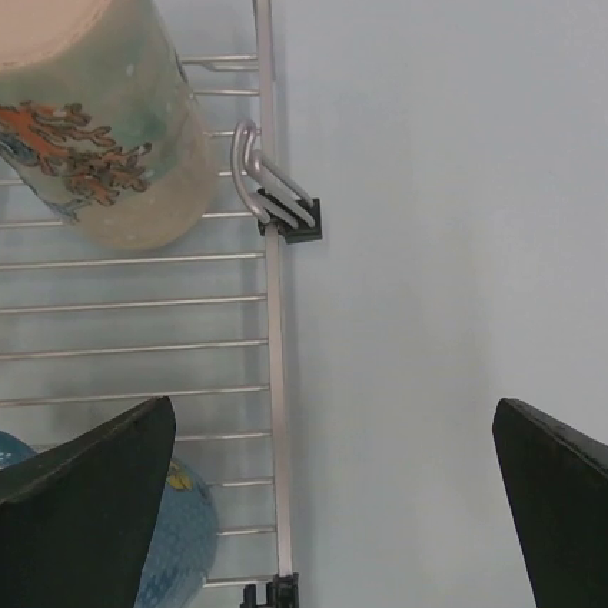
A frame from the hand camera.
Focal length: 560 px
If I'm looking into the lens and want the beige mug seen at 59,100 moved next to the blue mug seen at 166,551, do I move it to my left or right?
left
Working rightmost-first in the camera view, which should be grasped before the other, the beige mug seen at 59,100 or the blue mug seen at 166,551?
the blue mug
